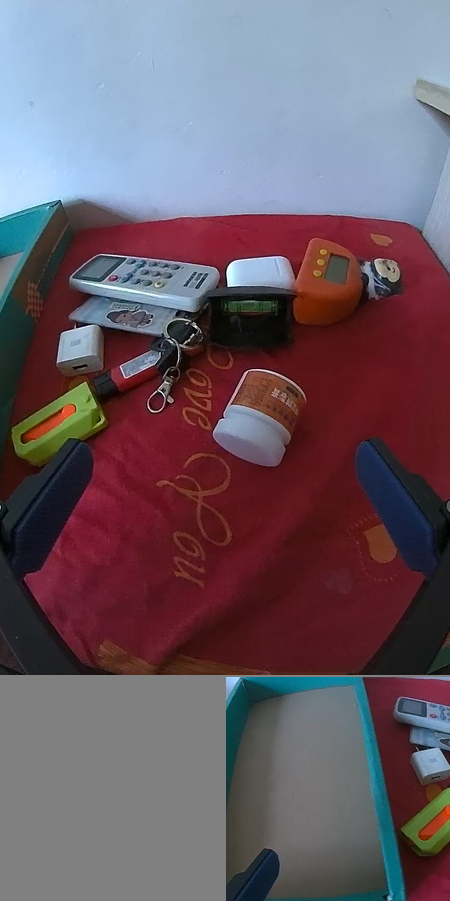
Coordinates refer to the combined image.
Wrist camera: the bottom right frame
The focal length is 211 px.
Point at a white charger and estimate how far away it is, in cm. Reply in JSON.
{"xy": [430, 765], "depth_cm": 20.0}
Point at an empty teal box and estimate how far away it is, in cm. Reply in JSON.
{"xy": [376, 772], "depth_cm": 16.2}
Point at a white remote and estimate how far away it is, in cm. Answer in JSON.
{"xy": [444, 717], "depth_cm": 23.0}
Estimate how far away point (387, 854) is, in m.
0.13
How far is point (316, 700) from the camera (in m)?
0.29
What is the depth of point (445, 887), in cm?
15.9
